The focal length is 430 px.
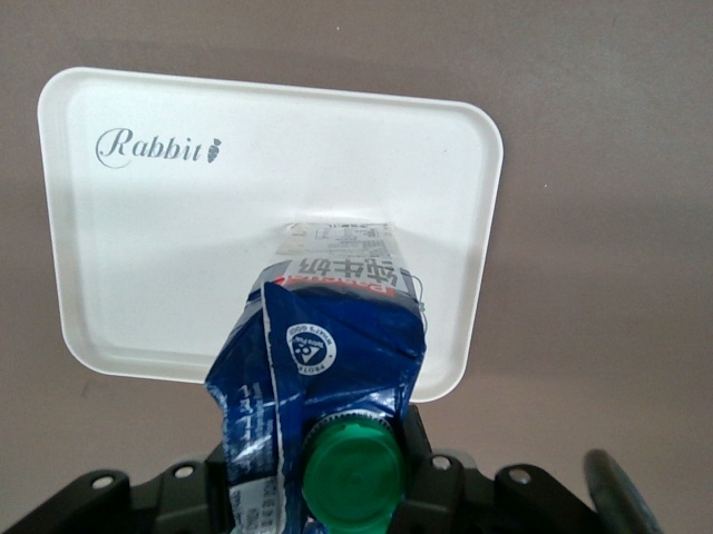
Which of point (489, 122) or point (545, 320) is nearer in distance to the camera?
point (489, 122)

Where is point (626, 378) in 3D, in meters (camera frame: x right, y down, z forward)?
(0.212, 0.088, 0.339)

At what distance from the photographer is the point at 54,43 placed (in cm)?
27.8

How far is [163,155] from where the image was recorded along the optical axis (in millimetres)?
293

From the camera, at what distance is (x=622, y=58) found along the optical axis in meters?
0.28

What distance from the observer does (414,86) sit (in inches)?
11.09

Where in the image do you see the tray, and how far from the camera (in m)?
(167,246), 0.311 m

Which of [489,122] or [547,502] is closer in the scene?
[547,502]

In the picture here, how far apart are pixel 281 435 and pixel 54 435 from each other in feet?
1.16

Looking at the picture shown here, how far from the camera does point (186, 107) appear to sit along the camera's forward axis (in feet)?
0.93

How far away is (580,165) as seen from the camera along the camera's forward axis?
294 mm

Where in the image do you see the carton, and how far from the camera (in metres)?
(323, 367), 0.125 metres

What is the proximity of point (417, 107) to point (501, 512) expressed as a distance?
24.4 cm

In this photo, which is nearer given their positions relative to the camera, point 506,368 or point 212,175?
point 212,175

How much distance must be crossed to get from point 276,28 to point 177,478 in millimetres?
264

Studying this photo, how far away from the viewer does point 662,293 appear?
0.32 metres

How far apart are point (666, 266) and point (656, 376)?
0.09 meters

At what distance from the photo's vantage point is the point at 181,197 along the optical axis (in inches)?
11.86

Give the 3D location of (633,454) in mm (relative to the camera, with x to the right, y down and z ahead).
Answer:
(231, 157, 359)
